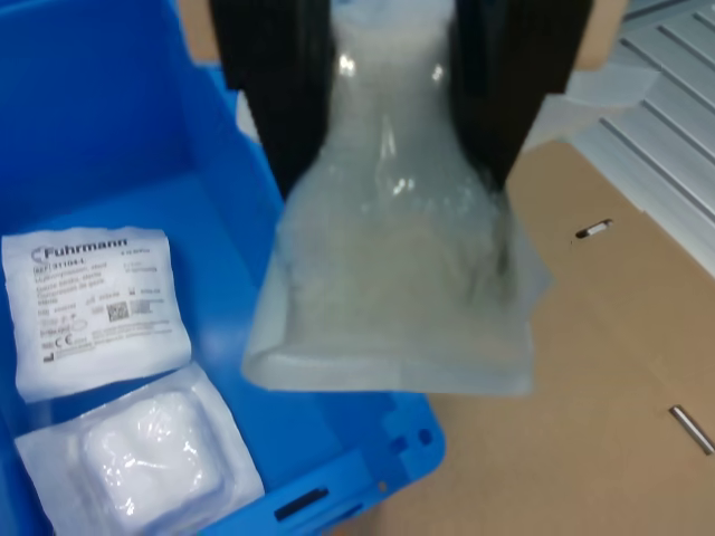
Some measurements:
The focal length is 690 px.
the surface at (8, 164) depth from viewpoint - 35.1 centimeters.
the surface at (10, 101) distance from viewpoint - 32.8 centimeters.
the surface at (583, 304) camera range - 38.1 centimeters.
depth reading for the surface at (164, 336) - 30.1 centimeters.
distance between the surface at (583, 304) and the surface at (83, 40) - 28.6 centimeters.
